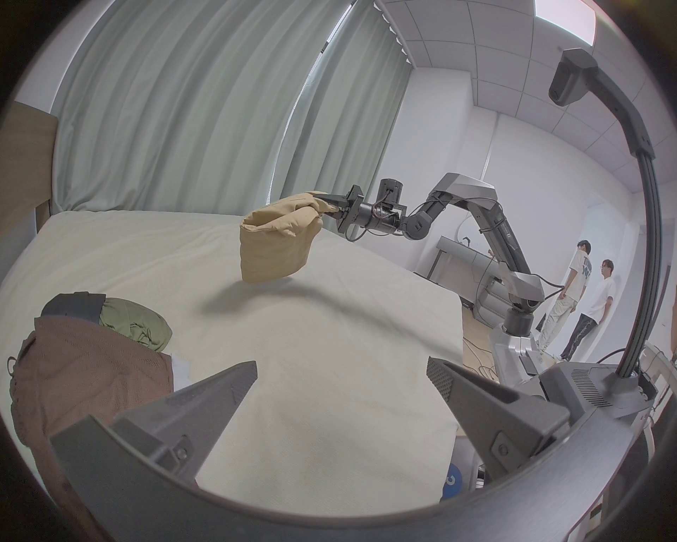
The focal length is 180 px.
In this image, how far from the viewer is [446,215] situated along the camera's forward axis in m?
2.26

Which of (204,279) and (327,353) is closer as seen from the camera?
(327,353)

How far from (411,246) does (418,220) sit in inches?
75.19

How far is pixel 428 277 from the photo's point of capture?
8.142 feet

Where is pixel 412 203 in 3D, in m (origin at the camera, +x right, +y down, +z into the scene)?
(0.893, -0.820, 2.053)

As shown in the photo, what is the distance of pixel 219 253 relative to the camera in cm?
56.5

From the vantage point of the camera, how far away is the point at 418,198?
6.568 ft

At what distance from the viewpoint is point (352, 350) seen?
1.245 ft

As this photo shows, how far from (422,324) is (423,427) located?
1.261ft

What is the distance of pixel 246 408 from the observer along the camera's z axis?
199 mm

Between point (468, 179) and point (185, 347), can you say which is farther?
point (468, 179)

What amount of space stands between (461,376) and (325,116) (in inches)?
69.20

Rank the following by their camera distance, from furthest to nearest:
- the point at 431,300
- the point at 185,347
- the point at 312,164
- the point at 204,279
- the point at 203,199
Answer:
1. the point at 312,164
2. the point at 203,199
3. the point at 431,300
4. the point at 204,279
5. the point at 185,347

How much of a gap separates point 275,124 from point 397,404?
1.56 m

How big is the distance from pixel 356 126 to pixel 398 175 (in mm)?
796

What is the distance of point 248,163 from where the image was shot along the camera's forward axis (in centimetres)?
105.6

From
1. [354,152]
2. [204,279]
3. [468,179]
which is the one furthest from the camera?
[354,152]

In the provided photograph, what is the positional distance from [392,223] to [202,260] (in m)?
0.56

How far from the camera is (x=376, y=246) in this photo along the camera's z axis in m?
2.34

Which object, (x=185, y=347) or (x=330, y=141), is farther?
(x=330, y=141)

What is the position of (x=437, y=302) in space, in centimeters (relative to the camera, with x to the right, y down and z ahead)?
(48.7, 15.4, 82.9)

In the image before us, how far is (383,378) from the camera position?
1.080ft

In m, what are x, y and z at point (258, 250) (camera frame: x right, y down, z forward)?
(-0.139, -0.037, 0.303)
